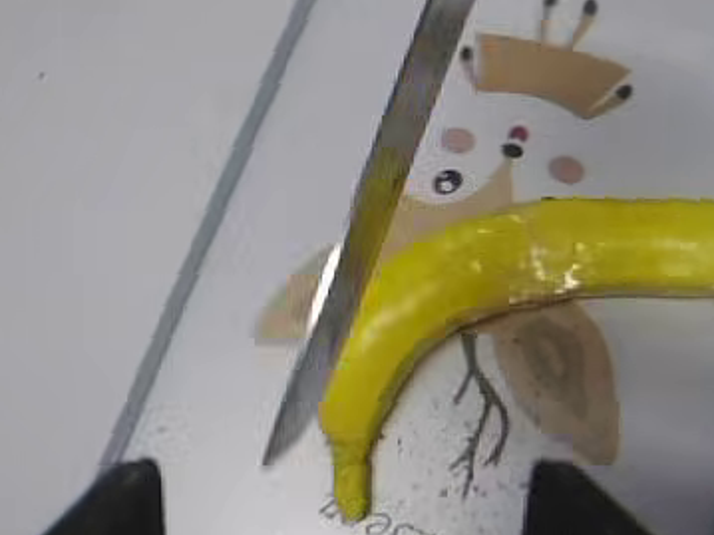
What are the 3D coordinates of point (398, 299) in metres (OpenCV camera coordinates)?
(0.015, 0.011, 0.340)

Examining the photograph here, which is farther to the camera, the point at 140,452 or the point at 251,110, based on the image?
the point at 251,110

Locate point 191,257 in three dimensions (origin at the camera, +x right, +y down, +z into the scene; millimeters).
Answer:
(-68, -4, 397)

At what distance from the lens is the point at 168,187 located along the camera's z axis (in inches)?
16.11

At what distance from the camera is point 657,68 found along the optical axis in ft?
1.24

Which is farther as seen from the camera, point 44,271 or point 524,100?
point 44,271

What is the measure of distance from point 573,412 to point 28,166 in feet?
0.83

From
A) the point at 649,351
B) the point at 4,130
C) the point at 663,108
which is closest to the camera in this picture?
the point at 649,351

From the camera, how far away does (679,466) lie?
1.105 feet

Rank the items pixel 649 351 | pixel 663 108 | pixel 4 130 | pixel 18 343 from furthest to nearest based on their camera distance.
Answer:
1. pixel 4 130
2. pixel 18 343
3. pixel 663 108
4. pixel 649 351

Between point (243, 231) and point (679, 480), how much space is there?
0.19 m

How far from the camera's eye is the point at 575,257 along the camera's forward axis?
0.33 metres

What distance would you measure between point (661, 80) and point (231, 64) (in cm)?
17.5

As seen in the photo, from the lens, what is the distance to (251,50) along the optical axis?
41.8 centimetres

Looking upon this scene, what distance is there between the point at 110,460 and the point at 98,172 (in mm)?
124

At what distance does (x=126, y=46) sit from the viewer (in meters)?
0.43

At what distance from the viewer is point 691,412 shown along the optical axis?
13.43 inches

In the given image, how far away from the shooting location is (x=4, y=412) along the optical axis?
0.40 meters

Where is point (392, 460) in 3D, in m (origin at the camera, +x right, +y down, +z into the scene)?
(0.013, 0.070, 0.356)

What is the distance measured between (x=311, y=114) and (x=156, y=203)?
0.247ft

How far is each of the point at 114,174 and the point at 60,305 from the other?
61 mm

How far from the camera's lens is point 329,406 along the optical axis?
0.34 meters

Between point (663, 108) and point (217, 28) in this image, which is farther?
point (217, 28)
